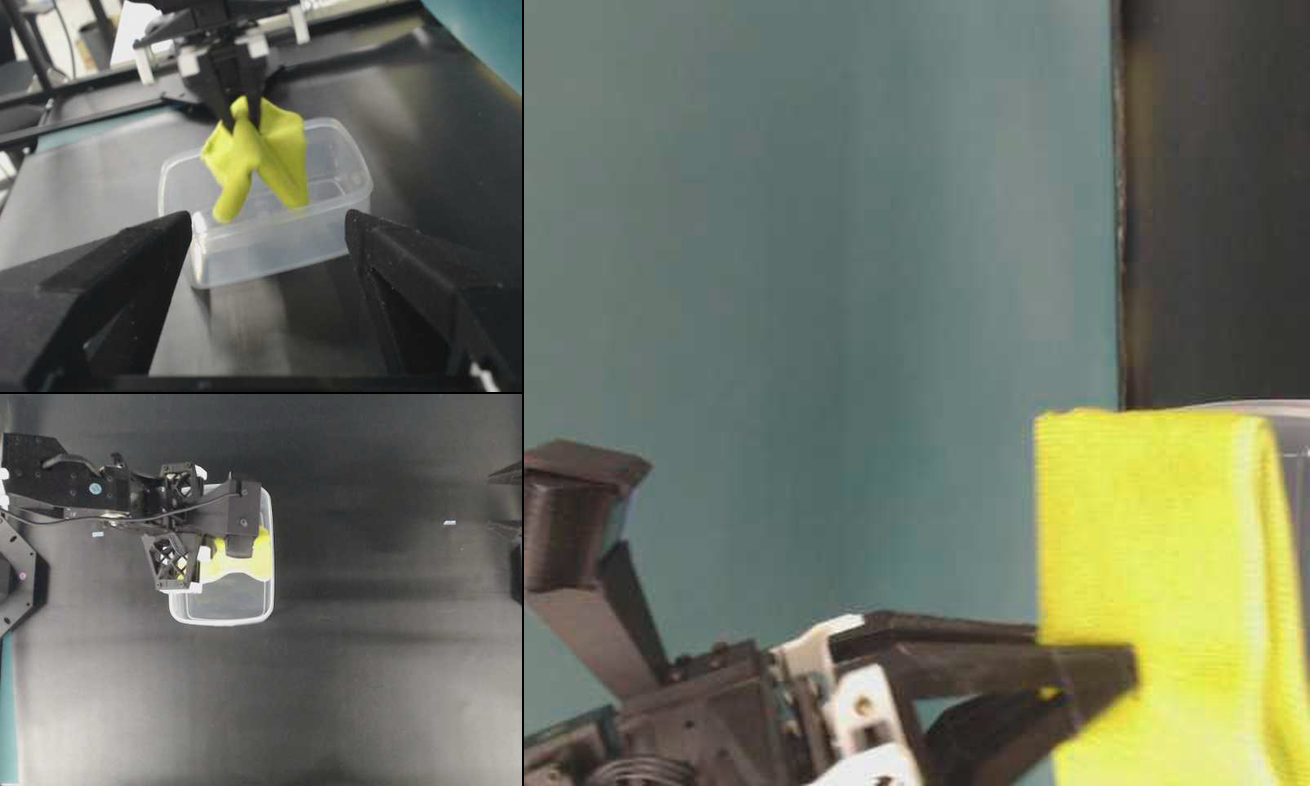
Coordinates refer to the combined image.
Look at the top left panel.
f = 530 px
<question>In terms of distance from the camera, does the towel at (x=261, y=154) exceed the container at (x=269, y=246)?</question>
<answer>no</answer>
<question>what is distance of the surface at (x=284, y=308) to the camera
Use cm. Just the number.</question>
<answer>48.3</answer>
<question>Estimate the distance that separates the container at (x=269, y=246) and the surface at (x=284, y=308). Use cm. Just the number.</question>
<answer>5.9</answer>
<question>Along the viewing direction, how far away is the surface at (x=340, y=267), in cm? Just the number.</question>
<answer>50.7</answer>
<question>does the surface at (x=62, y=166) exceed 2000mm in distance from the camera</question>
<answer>no</answer>
